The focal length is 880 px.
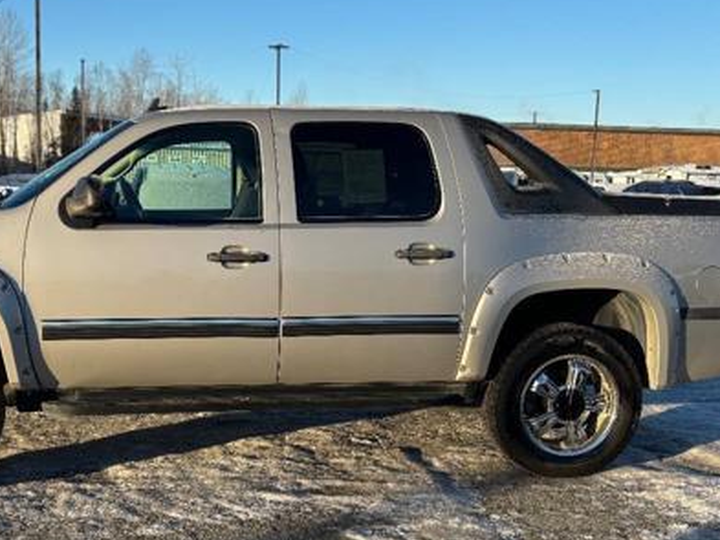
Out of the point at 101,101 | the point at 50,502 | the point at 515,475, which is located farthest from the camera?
the point at 101,101

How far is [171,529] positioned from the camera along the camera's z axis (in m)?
3.92

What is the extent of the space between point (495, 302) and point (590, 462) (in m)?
1.07

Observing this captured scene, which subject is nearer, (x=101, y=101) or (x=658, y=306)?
(x=658, y=306)

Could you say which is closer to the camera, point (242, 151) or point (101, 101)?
point (242, 151)

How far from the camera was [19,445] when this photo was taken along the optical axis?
16.4 feet

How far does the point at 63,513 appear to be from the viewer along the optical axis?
4037 mm

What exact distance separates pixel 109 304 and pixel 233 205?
80cm

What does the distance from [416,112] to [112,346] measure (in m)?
2.03

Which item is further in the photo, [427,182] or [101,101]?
[101,101]

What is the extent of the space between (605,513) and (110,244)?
2749 millimetres

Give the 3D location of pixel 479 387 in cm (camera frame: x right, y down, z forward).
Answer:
(64, 64, 484)

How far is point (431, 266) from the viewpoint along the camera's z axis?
4553 millimetres

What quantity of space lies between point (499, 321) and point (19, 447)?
9.29 feet

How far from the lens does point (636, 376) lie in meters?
4.92

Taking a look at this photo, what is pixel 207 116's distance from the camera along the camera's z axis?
4.59 m

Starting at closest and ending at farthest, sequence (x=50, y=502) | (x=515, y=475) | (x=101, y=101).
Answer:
(x=50, y=502) → (x=515, y=475) → (x=101, y=101)

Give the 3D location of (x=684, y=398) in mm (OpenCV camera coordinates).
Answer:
(2391, 957, 6748)

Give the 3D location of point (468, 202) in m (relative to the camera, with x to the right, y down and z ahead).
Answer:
(0.55, -0.35, 4.65)

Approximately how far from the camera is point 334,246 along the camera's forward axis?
4.44 metres

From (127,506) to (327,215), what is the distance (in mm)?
1749

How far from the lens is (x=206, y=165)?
458 cm

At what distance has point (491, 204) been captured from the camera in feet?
15.4
